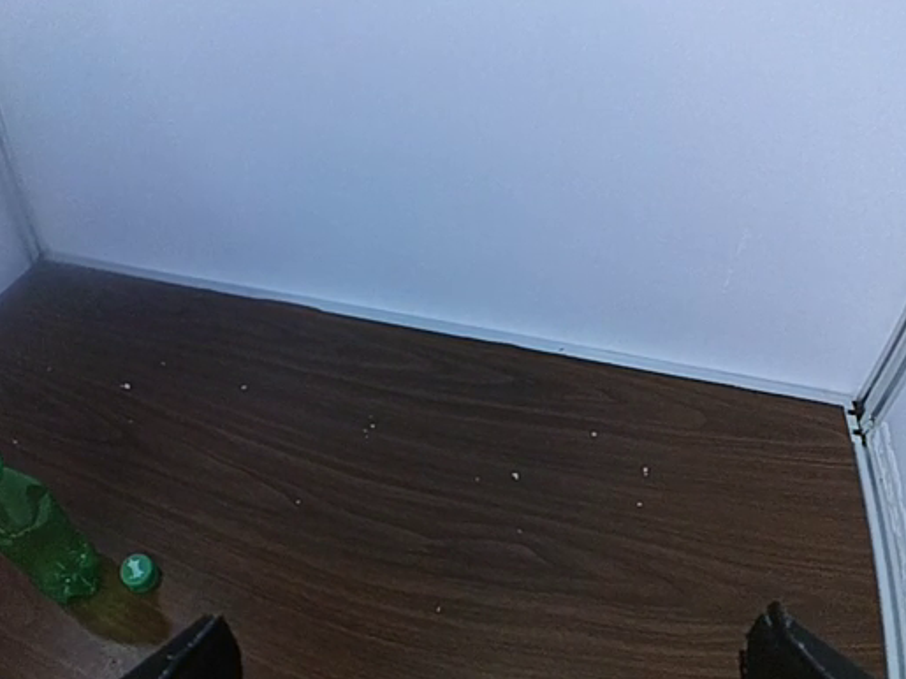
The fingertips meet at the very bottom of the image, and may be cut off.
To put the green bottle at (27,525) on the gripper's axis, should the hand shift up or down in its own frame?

down

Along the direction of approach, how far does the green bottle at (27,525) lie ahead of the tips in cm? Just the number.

16.9

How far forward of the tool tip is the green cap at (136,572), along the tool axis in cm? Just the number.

21.8

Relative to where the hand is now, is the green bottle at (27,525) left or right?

left

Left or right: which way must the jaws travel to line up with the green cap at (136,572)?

left

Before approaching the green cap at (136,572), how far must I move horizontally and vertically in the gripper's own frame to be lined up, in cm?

left: 27.1, down: 23.1

